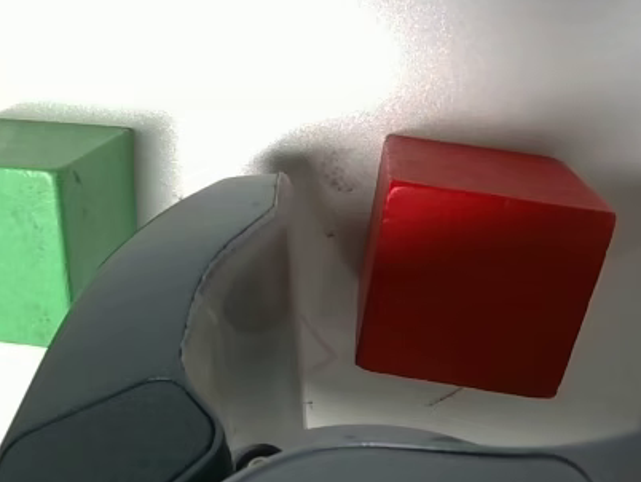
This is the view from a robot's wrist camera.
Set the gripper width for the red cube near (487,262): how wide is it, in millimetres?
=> 41 mm
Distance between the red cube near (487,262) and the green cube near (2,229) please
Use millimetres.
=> 94 mm
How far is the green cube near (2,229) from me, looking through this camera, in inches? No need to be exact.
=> 5 in
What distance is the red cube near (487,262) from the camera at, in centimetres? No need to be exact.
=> 11 cm
